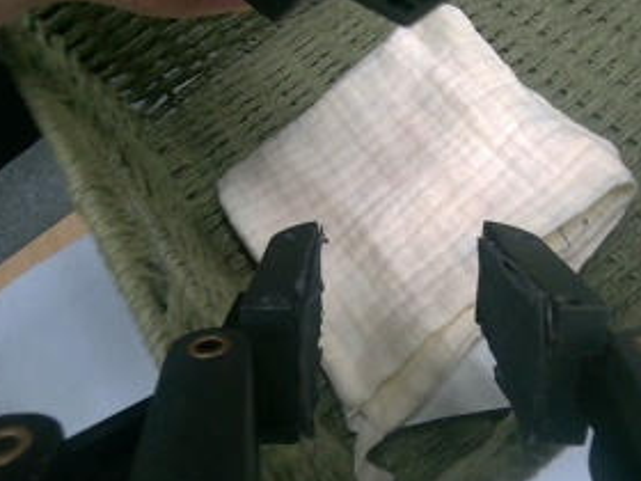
How far does the camera sit from the spot at (298, 172) (centimetres)?
23 centimeters

Guess how far the folded cream cloth at (424, 177) is from the lens. I need it in centimetres.
22 centimeters

Is the spot at (335, 108) more in the foreground than the spot at (170, 431)? Answer yes or no.
No

Tell me which of the spot at (502, 12) and the spot at (589, 156) sits nearer to the lens.
The spot at (589, 156)

What distance separates the folded cream cloth at (424, 177) from the spot at (172, 218) (centimetres)?
11 centimeters

How far away does the spot at (172, 218) sit from the point where this was shot (centimetres)?
21 centimeters

Measure how far the spot at (335, 108) and the spot at (298, 172) are from each other. I need it in centimetres.
4 centimeters

